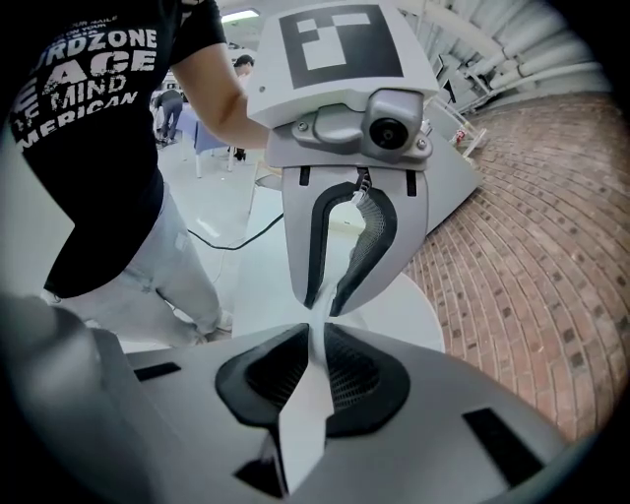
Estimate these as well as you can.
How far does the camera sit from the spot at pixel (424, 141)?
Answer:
8.6 cm
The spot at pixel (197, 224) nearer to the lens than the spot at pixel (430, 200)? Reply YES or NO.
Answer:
NO
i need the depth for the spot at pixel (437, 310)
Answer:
63.6 cm
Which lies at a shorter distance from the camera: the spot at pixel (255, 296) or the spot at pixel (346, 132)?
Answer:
The spot at pixel (346, 132)
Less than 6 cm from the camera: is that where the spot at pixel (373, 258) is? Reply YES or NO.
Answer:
NO
